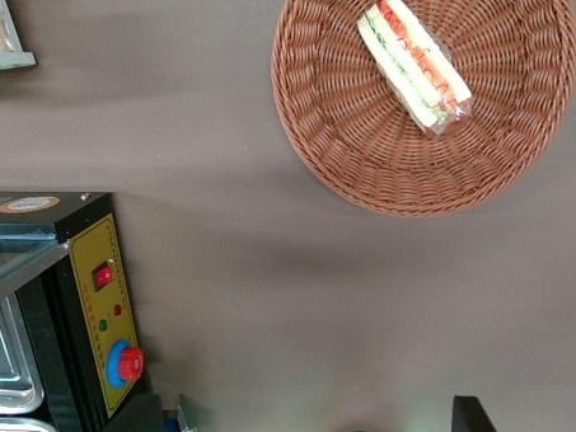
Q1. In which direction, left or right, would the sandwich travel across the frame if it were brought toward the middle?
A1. left

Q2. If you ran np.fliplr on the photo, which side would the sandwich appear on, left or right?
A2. left

